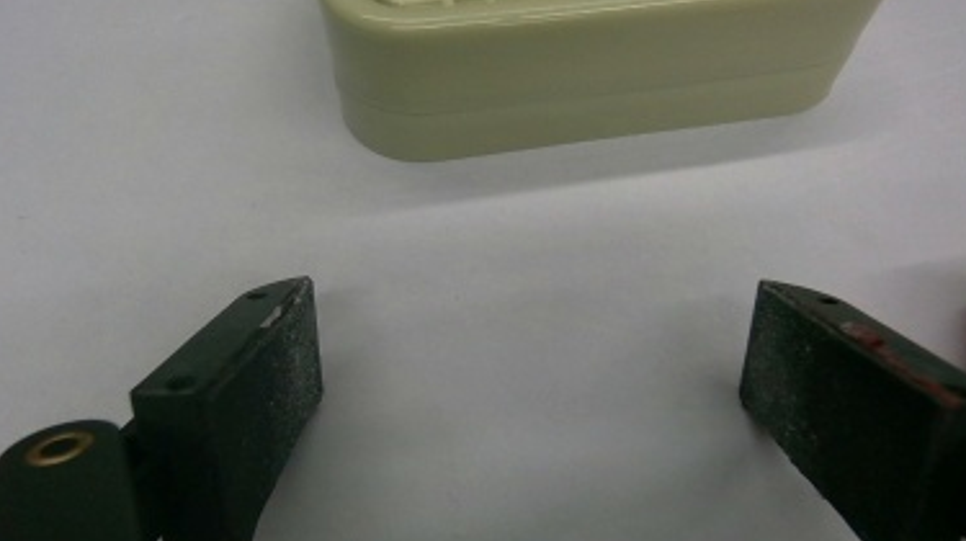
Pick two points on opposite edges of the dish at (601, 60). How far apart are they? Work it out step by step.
True size ~ 11.3 cm
Opposite edges: (336, 66), (843, 66)
Size in pixels = 843 - 336 = 507 px
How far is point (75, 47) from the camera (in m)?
0.146
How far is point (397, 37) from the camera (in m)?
0.102
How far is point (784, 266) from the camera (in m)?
0.114
